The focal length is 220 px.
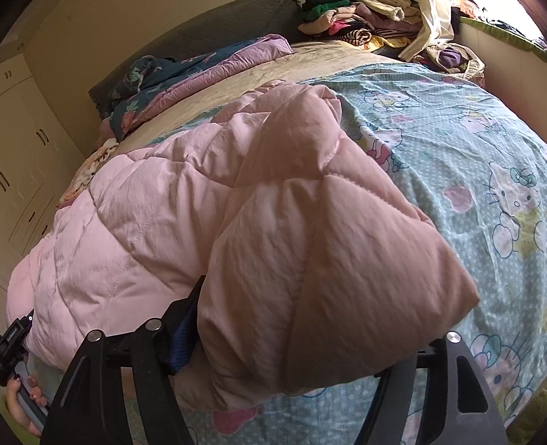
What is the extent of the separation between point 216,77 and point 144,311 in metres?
1.250

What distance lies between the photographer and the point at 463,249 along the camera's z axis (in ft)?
0.387

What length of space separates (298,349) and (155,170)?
0.148 meters

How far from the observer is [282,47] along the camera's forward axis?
36.83 inches

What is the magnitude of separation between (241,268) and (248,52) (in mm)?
1309

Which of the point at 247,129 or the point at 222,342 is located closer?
the point at 222,342

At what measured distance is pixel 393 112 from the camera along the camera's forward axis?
0.266 metres

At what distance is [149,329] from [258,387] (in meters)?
0.045

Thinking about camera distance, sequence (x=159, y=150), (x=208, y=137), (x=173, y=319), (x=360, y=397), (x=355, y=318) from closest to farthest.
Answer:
(x=355, y=318) → (x=173, y=319) → (x=360, y=397) → (x=208, y=137) → (x=159, y=150)

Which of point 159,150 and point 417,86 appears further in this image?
point 417,86

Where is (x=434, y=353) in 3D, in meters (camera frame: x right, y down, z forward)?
(0.057, 0.046, 0.052)

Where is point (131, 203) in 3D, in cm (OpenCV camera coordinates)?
(-9.7, -1.3, 12.9)

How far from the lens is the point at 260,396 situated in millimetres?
65

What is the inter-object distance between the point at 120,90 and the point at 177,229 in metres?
1.699

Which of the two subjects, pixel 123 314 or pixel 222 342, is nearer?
pixel 222 342

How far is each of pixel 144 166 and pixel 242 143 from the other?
8.8cm

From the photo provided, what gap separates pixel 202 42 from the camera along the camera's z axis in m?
1.351

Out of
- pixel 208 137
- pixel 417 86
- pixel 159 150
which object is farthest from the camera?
pixel 417 86

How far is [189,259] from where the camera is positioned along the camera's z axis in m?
0.103

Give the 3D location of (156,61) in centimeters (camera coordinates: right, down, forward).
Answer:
(-81.9, -113.6, 107.5)

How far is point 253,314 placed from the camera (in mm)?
60

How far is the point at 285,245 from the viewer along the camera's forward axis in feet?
0.206

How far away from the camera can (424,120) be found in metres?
0.233
